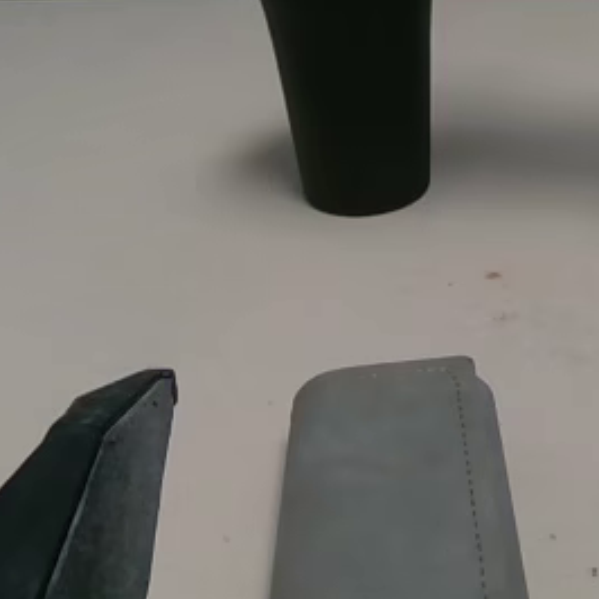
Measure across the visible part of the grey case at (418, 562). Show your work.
Real span ≈ 5.7 cm
Endpoints: (276, 556), (521, 568)
Span in pixels = √((521 − 276)² + (568 − 556)²) = 245 px
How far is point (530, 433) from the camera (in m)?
0.270
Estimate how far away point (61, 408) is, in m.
0.311
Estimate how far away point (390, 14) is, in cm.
34.9
